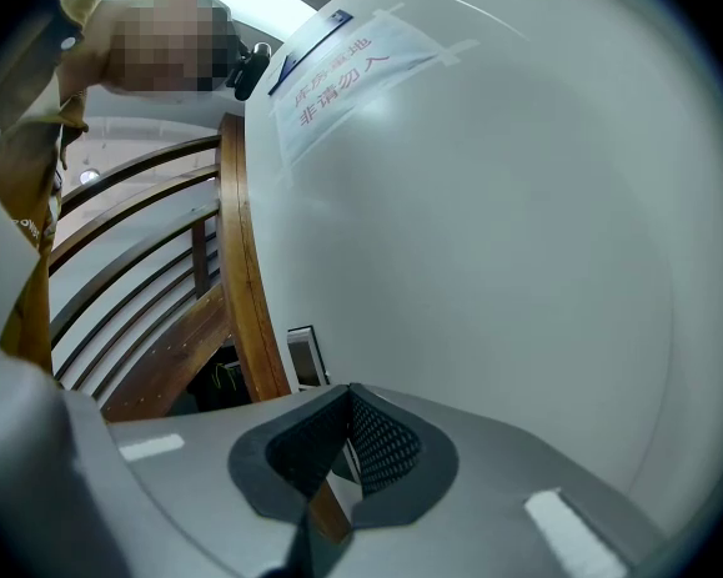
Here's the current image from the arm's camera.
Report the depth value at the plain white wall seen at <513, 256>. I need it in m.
0.133 m.
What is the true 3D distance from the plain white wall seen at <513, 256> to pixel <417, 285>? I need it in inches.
3.6 in.
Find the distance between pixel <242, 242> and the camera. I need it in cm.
62.7 cm.
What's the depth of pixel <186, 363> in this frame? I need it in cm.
48.6 cm.
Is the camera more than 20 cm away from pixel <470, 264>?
No.
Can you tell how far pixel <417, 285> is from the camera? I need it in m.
0.186 m.
